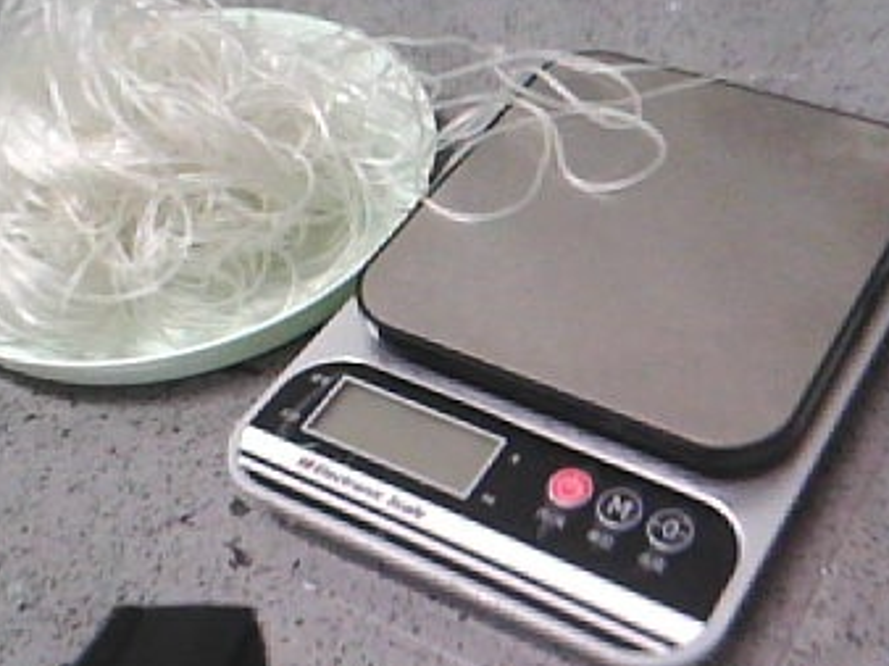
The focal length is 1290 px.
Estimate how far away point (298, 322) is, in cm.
39.7
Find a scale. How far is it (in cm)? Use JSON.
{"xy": [566, 414], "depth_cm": 35.2}
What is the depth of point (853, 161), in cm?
39.7
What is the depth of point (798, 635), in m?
0.332
